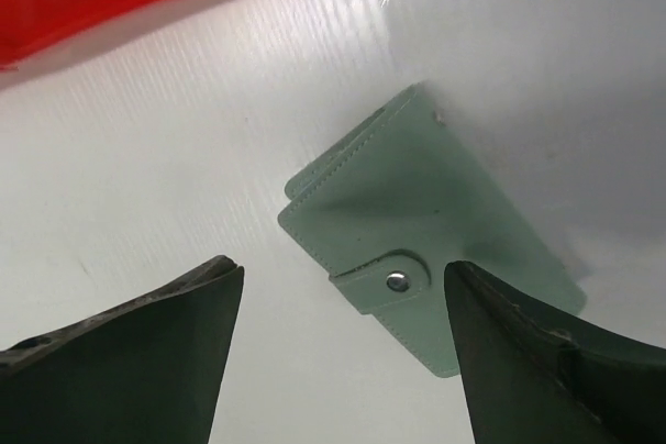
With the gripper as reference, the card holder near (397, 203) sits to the right.
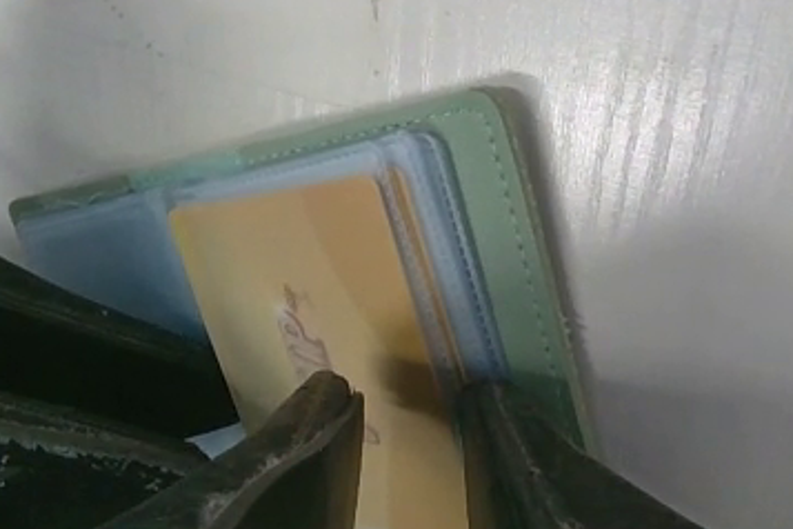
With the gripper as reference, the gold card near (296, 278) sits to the left.
